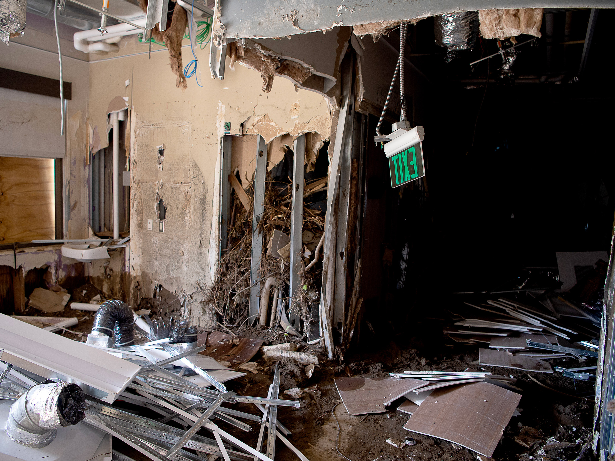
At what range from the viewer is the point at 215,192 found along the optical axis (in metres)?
4.64

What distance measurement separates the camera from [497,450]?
102 inches

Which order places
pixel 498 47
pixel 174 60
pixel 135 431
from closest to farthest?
pixel 135 431 < pixel 174 60 < pixel 498 47

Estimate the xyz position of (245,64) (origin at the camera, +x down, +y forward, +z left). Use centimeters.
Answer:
(-108, 269, 40)

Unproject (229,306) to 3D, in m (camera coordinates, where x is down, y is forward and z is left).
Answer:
(0.86, 4.66, 0.89)

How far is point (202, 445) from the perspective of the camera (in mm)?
2363

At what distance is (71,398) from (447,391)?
94.4 inches

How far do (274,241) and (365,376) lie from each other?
1.65 metres

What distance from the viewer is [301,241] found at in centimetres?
421

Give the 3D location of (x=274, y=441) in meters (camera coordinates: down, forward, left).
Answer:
(1.30, 2.56, 0.20)

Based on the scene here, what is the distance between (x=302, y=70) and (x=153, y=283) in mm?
3437

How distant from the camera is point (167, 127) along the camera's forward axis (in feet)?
16.3

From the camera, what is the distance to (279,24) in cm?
224

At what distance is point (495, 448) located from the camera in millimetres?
2513

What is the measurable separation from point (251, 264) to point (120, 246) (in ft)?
6.69

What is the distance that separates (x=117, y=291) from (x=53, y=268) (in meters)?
0.88

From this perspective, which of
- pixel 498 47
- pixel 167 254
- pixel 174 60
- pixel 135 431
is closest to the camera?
pixel 135 431

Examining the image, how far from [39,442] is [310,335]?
2567 mm

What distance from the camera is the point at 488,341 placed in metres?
4.23

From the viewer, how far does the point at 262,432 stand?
262cm

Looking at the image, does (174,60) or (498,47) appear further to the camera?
(498,47)

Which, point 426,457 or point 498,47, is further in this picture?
point 498,47

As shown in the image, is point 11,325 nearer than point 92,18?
Yes
